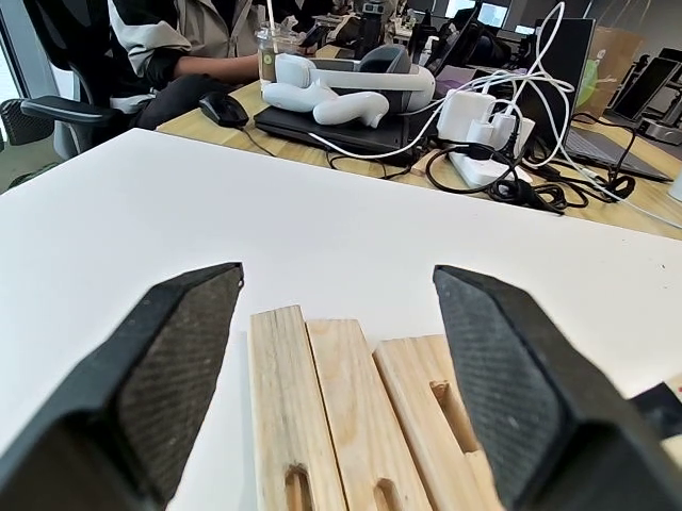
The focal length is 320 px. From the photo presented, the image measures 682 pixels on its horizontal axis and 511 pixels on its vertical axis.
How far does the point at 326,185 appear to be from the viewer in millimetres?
400

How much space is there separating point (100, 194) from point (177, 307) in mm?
322

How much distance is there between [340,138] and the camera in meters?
0.501

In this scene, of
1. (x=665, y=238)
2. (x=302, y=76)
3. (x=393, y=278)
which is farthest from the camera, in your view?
(x=302, y=76)

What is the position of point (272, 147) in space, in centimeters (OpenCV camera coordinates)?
(-10.1, -17.7, 49.0)

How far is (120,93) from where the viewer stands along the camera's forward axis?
912mm

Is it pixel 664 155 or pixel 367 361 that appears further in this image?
pixel 664 155

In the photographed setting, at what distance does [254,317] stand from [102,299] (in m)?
0.107

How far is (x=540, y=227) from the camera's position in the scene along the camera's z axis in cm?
40.4

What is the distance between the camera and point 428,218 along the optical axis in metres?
0.377

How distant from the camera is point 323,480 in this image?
0.138 m

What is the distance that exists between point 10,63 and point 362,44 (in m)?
1.330

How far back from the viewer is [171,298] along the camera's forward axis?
0.068m

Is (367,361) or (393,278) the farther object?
(393,278)

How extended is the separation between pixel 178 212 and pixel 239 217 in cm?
5.5

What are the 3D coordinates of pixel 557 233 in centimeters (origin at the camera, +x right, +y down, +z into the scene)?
(26.9, -3.8, 39.8)

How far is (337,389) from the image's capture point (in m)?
0.172
